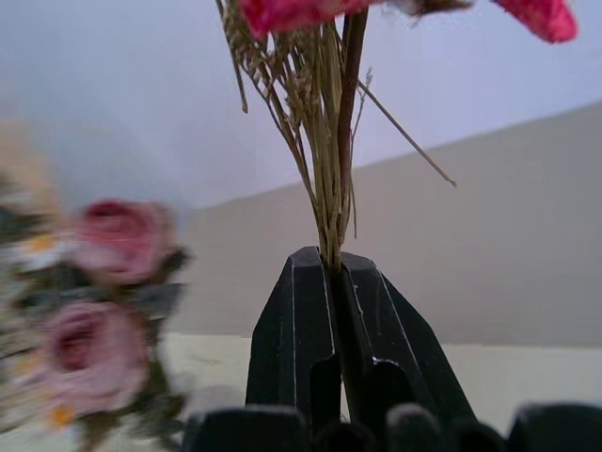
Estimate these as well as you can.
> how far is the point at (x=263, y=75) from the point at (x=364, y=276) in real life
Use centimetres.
Close to 5.0 centimetres.
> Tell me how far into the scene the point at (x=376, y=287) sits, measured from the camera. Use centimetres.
Roughly 7.4 centimetres from the viewpoint.
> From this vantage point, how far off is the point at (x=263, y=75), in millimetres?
It's roughly 85 millimetres from the lens.
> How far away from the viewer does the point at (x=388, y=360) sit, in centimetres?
The camera is 6.1 centimetres from the point at (x=388, y=360).
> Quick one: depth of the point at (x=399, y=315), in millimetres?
Maybe 69 millimetres.
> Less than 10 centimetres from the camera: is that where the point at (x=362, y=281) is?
yes
